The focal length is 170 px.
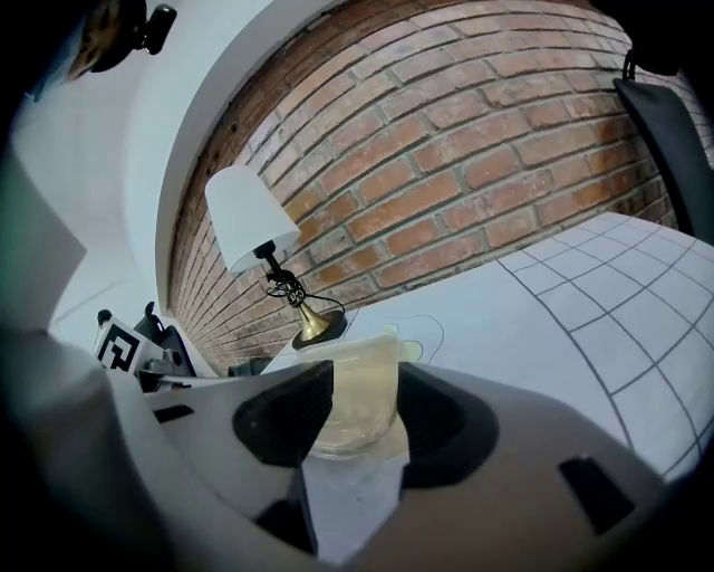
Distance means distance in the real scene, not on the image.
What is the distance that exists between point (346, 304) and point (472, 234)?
332 mm

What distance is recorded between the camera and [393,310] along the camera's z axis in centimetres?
31.8

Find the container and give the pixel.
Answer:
(359, 385)

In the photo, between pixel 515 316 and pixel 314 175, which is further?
pixel 314 175

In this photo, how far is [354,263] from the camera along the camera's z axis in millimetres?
383

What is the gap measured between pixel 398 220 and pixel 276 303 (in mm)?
469

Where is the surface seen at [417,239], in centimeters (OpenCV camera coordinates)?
(11.3, -8.5, 31.7)

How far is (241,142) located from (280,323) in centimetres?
60.0

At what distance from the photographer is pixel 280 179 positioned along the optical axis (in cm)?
35.1

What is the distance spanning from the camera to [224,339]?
0.910 m

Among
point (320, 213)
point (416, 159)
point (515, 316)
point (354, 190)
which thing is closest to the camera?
point (515, 316)

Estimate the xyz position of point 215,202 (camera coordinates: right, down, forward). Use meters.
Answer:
(-0.258, -0.143, 0.230)

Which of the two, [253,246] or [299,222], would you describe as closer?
[253,246]

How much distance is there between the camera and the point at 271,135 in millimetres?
307

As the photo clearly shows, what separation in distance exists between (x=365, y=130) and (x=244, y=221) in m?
0.275

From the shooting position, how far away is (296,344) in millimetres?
338

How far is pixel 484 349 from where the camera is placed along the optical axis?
148 millimetres

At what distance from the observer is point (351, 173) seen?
30.1 centimetres
